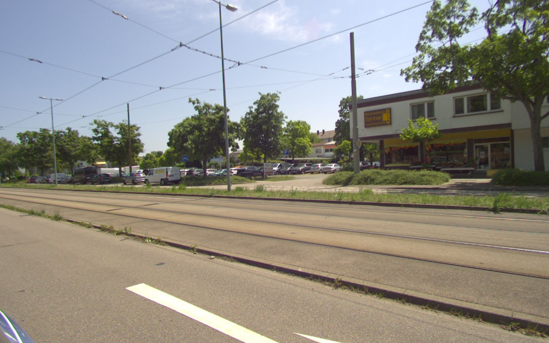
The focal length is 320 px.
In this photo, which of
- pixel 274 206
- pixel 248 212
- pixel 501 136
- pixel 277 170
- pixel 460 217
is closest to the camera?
pixel 460 217

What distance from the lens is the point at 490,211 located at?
28.1 ft

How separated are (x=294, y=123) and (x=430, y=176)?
126 feet

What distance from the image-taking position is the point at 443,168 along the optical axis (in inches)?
910

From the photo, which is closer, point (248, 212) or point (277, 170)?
point (248, 212)

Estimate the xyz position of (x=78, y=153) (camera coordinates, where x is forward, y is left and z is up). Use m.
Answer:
(50.31, 31.98, 2.82)

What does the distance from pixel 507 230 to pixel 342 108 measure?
52708 millimetres

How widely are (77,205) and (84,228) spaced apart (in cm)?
804

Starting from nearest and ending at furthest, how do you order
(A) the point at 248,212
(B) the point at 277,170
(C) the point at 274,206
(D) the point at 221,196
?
(A) the point at 248,212 < (C) the point at 274,206 < (D) the point at 221,196 < (B) the point at 277,170

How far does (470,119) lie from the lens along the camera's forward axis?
78.9 ft

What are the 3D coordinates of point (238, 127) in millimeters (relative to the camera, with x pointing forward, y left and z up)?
(32384, 3687, 4418)

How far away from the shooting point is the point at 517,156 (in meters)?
23.9

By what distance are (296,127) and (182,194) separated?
3966 centimetres

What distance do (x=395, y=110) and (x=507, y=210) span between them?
66.2 ft

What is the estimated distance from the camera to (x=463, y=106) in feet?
81.1

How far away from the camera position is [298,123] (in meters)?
56.5

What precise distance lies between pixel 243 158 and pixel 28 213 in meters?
50.5

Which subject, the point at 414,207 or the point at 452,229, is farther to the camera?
the point at 414,207

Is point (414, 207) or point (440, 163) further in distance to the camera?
point (440, 163)

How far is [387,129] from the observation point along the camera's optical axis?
2787 centimetres

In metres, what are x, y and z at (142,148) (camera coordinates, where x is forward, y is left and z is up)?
(46.47, 19.65, 3.35)

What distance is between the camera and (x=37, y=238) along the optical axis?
780 cm

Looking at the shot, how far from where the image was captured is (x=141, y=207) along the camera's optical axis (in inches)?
539
